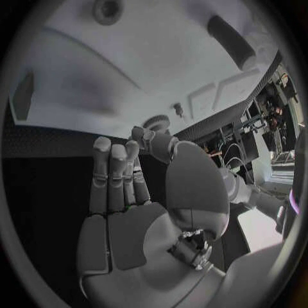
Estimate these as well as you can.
> What's the camera's distance to pixel (173, 69)? Use mm.
71 mm
> Is pixel (217, 132) nearer the camera than pixel (136, 121) is? Reply YES or NO.
NO
> which of pixel (140, 71) and pixel (83, 111) does the camera see from farther away
pixel (83, 111)
> I'd like to know the distance between pixel (157, 78) and pixel (136, 121). Use mm.
89 mm
> Estimate how far from the lens pixel (109, 103) is. Use mm.
94 mm
> Compute the depth of pixel (157, 78) in camera coordinates. Use mm.
76 mm
